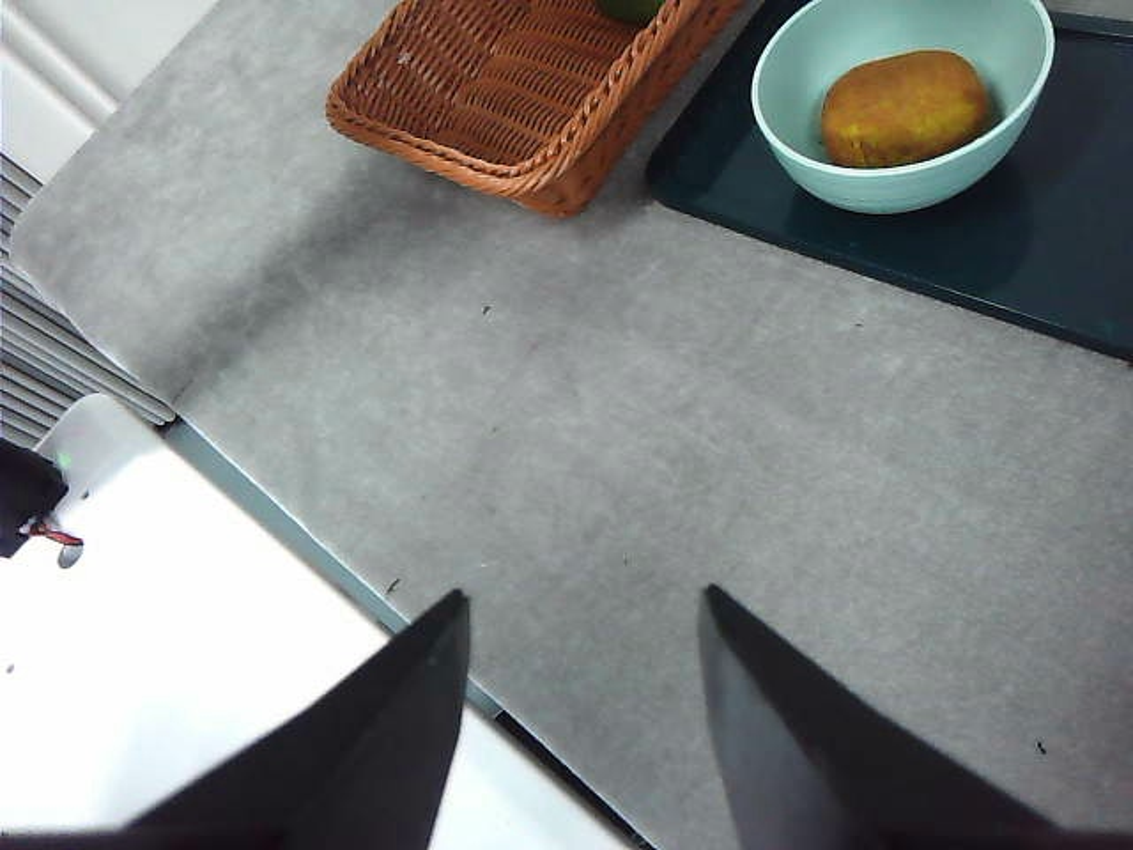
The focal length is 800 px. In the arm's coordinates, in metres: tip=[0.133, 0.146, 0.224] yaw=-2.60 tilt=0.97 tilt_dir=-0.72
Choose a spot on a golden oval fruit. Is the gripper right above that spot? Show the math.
Golden oval fruit: pixel (903, 107)
Where the gripper would land: (809, 776)
Error right in the picture ≈ 0.082 m
Error up in the picture ≈ 0.251 m
Picture right, in the arm's axes = (cos(yaw), sin(yaw)) = (cos(-2.60), sin(-2.60)) = (-0.857, -0.516)
Picture up, in the arm's axes = (-sin(yaw), cos(yaw)) = (0.516, -0.857)
Move = error right × picture right + error up × picture up = 0.082 × (-0.857, -0.516) + 0.251 × (0.516, -0.857) = (0.059, -0.257) m
New position = tip + move = (0.133, 0.146) + (0.059, -0.257) = (0.192, -0.111) m
Distance to move = √(0.059² + (-0.257)²) = 0.264 m
Lined up (within 0.02 m)? 0.264 ≥ 0.02, so no
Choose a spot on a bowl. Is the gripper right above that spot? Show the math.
Bowl: pixel (790, 80)
Where the gripper would land: (809, 776)
Error right in the picture ≈ 0.040 m, ignoring height (the point only appears left of the landing spot because of the viewpoint)
Error up in the picture ≈ 0.293 m
Picture right, in the arm's axes = (cos(yaw), sin(yaw)) = (cos(-2.60), sin(-2.60)) = (-0.857, -0.516)
Picture up, in the arm's axes = (-sin(yaw), cos(yaw)) = (0.516, -0.857)
Move = error right × picture right + error up × picture up = 0.040 × (-0.857, -0.516) + 0.293 × (0.516, -0.857) = (0.117, -0.272) m
New position = tip + move = (0.133, 0.146) + (0.117, -0.272) = (0.250, -0.126) m
Distance to move = √(0.117² + (-0.272)²) = 0.296 m
Lined up (within 0.02 m)? 0.296 ≥ 0.02, so no
